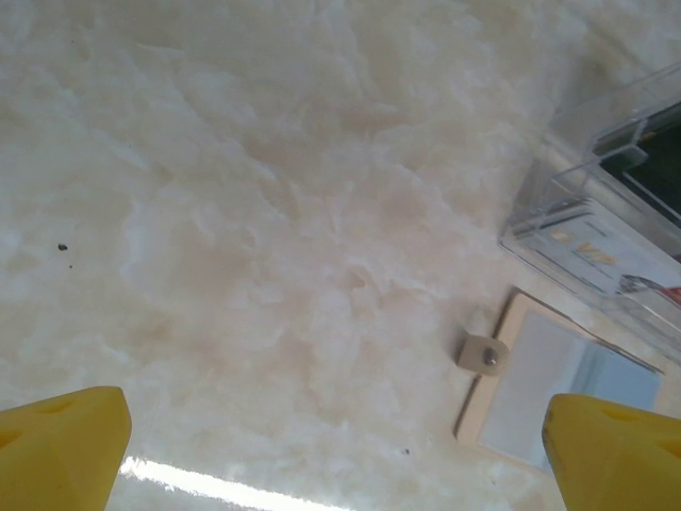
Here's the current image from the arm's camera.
From where the camera is, is the point at (162, 35) the more distant one compared to the point at (670, 382)?
Answer: No.
Which is nearer to us in this shot, the point at (629, 279) or the point at (190, 34)?
Answer: The point at (190, 34).
I want to know how far the point at (17, 22) is from the camera. Say it as you would aloud.
Answer: Twenty centimetres.
What's the camera's distance to the point at (186, 487)? Say it as you would aloud.
Answer: Twenty-two centimetres.
The point at (370, 324): less than 20 centimetres from camera?
Answer: No.
